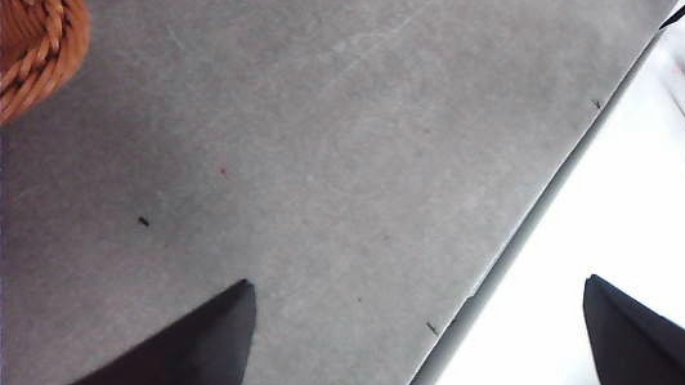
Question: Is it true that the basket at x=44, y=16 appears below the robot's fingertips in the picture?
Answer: no

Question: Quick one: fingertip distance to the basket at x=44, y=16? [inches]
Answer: 7.6 inches

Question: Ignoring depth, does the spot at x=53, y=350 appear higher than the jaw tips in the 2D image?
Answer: no

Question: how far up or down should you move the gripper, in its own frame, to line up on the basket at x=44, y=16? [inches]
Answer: up by 1.6 inches

